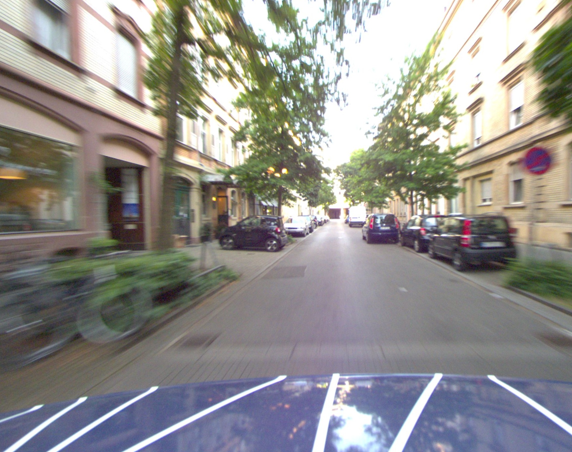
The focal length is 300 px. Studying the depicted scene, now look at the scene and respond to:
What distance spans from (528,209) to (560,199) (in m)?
2.00

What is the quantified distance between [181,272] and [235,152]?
17.2 meters

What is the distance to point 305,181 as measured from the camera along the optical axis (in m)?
19.7

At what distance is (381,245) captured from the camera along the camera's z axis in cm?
1455

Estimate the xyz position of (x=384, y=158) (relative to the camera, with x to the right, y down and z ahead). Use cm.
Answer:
(488, -330, 1413)

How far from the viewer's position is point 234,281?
305 inches

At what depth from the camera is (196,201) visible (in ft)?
51.3

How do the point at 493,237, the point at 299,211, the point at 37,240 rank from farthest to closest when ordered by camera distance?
the point at 299,211
the point at 37,240
the point at 493,237

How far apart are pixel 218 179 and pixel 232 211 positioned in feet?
19.3

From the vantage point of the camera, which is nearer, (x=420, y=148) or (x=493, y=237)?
(x=493, y=237)

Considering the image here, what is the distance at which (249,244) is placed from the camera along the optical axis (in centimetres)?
1316

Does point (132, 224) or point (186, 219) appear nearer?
point (132, 224)

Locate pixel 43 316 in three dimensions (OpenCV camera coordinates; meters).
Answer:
(-2.60, 0.99, 3.86)

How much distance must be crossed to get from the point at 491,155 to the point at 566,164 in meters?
5.32

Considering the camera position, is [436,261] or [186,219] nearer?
[436,261]

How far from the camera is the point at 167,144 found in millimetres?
6172

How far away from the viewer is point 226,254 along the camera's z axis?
1297 cm

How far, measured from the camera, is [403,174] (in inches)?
681

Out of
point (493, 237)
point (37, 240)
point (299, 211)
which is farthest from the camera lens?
point (299, 211)

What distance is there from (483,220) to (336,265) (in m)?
4.53

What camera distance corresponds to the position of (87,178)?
9560 mm

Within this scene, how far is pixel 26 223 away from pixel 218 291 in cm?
636

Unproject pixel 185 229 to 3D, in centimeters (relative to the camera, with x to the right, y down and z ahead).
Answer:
(-456, 19, 1537)
